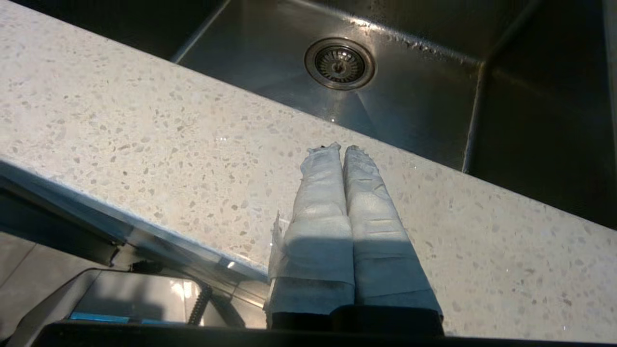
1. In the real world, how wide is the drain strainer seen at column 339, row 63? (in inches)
~4.6 in.
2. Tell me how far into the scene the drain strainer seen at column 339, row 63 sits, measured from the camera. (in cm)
~52.8 cm.
